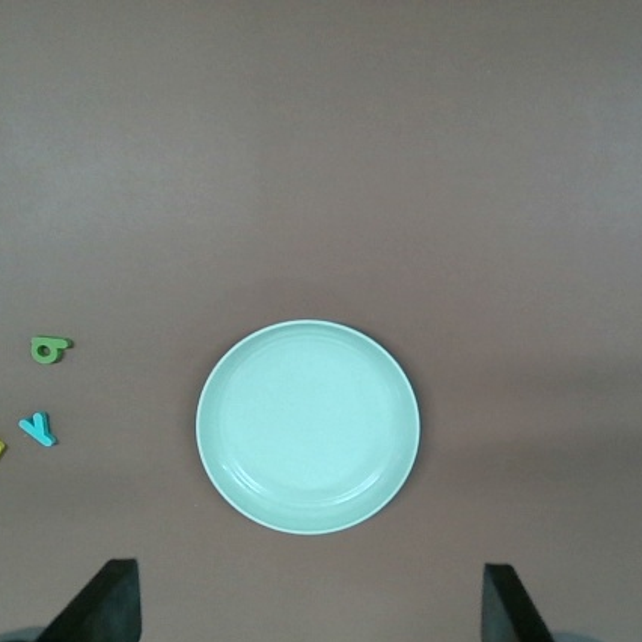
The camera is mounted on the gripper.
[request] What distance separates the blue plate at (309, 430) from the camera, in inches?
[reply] Somewhere near 21.2 in.
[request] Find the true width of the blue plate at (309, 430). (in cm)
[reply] About 19.6 cm, judging by the image.
